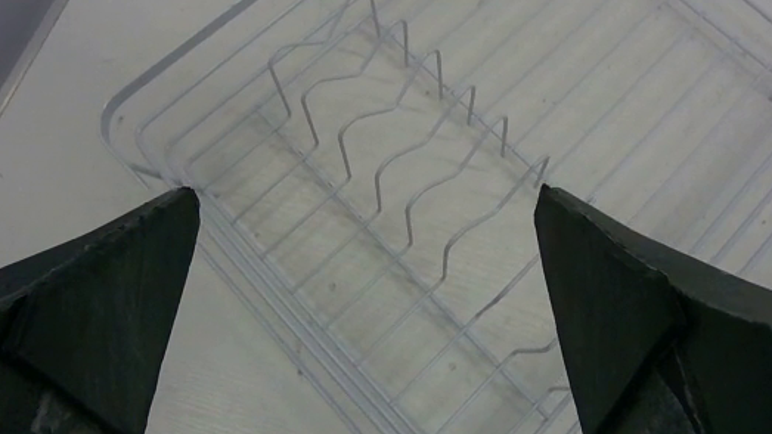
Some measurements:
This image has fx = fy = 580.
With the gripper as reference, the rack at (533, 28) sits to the right.
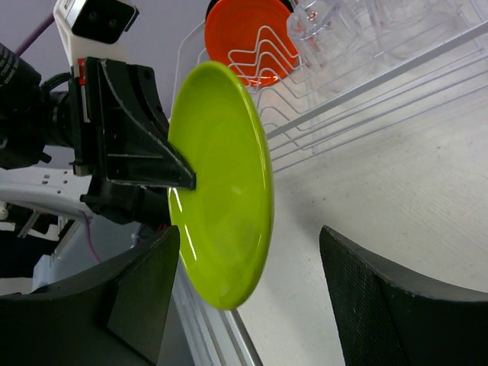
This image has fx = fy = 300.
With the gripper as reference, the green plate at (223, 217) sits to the left.
